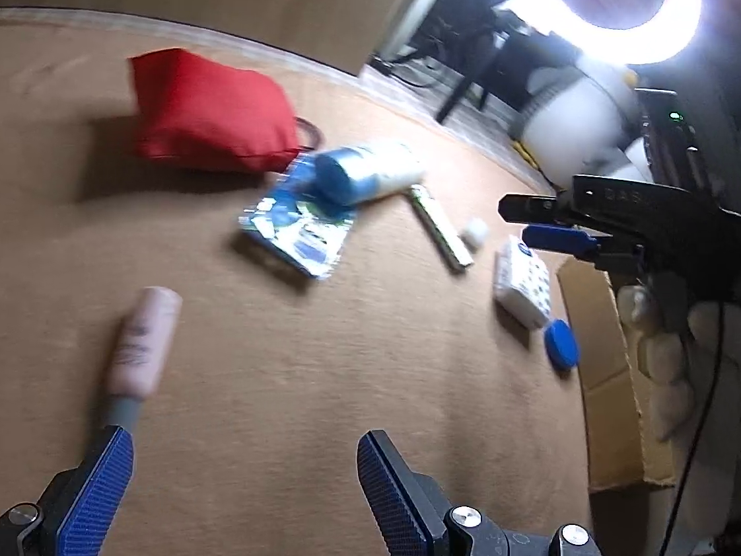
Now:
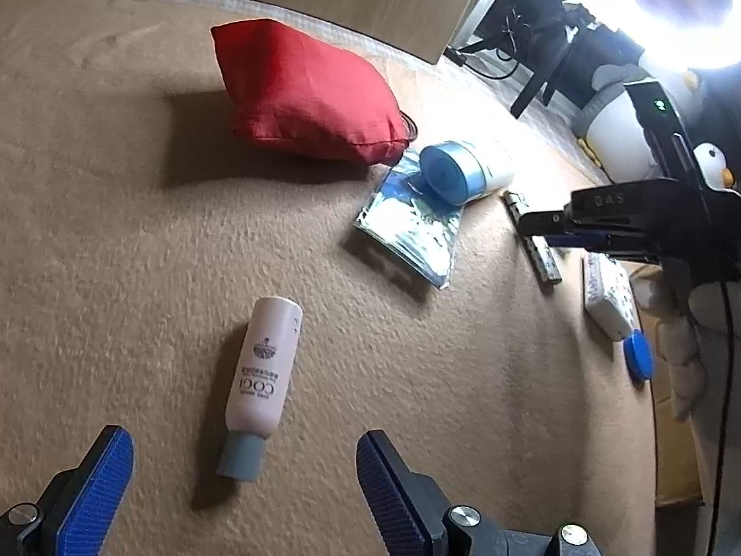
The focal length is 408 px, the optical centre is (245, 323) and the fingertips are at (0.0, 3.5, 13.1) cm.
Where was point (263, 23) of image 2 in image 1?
[171, 53]
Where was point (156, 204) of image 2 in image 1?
[71, 215]
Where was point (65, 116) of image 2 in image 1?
[4, 141]
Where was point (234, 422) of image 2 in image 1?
[112, 387]
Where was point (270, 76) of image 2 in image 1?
[167, 102]
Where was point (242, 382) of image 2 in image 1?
[119, 354]
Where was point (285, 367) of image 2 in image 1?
[159, 343]
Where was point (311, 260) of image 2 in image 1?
[196, 258]
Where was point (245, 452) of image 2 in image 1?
[122, 412]
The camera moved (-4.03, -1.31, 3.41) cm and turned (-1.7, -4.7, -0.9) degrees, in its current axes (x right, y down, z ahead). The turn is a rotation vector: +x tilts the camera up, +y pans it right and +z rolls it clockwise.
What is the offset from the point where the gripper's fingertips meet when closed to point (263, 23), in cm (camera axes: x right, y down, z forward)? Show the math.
Match in image 1: (171, 53)
Lens distortion: too large to triangulate
Estimated depth ≈ 19.9 cm
Right of the camera ≈ 1.1 cm
Down from the camera ≈ -18.3 cm
Offset = (right, down, depth) − fingertips = (1.1, -18.3, 19.9) − (0.0, 3.5, 13.1) = (1.1, -21.8, 6.8) cm
Between the fingers? no
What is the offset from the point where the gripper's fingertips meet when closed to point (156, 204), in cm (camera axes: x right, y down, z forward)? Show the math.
Match in image 1: (71, 215)
Lens distortion: too large to triangulate
Estimated depth ≈ 18.9 cm
Right of the camera ≈ -4.3 cm
Down from the camera ≈ -5.8 cm
Offset = (right, down, depth) − fingertips = (-4.3, -5.8, 18.9) − (0.0, 3.5, 13.1) = (-4.3, -9.3, 5.8) cm
Between the fingers? no
